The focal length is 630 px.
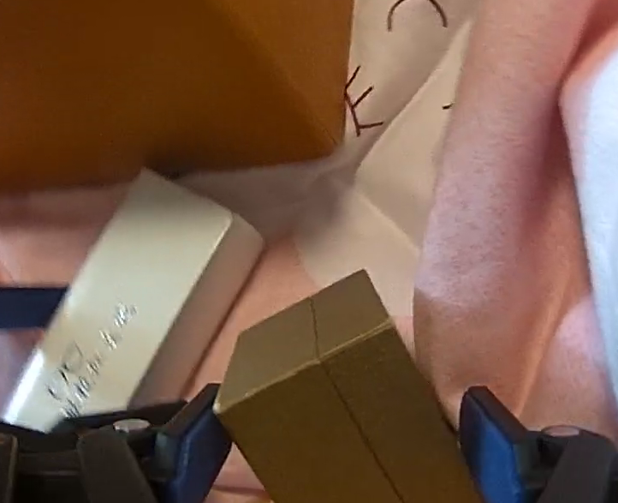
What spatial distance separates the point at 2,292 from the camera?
0.686 feet

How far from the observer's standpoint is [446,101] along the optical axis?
8.30 inches

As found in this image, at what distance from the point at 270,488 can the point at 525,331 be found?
0.074 m

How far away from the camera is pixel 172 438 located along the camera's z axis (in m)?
0.102

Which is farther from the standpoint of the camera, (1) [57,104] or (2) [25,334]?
(2) [25,334]

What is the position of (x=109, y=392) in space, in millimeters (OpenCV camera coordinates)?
(-66, 46, 200)

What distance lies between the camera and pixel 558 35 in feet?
0.423

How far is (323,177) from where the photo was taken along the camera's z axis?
0.225 m

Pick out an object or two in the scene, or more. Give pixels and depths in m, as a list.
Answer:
- white case [155,295]: 0.205 m
- gold box [350,425]: 0.120 m

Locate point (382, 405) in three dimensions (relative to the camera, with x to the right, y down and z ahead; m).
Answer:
(0.014, 0.029, 0.119)

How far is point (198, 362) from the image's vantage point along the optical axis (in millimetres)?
211

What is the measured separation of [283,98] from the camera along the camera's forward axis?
7.29 inches

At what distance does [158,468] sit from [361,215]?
0.446 feet

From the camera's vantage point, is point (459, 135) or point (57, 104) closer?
point (459, 135)

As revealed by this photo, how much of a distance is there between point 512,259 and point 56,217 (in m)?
0.192

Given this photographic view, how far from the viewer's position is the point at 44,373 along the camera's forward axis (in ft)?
0.701

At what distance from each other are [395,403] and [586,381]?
0.053 m

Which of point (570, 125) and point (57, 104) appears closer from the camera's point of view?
point (570, 125)
